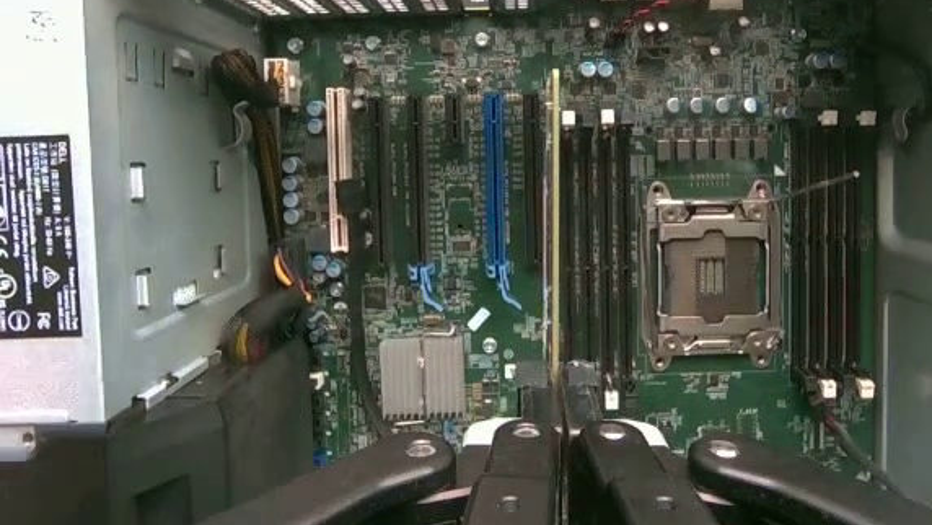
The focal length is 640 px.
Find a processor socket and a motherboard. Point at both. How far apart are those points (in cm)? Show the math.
Processor socket: at (711, 258), depth ~ 34.8 cm
Motherboard: at (636, 201), depth ~ 34.9 cm
Offset in the image plane ~ 5.1 cm
Depth offset = 34.9 - 34.8 = 0.1 cm
Total distance = sqrt(offset in the image plane**2 + depth offset**2) = sqrt(5.1**2 + 0.1**2) = 5.1 cm
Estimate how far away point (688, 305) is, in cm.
34.8
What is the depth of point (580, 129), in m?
0.34
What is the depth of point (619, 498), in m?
0.09
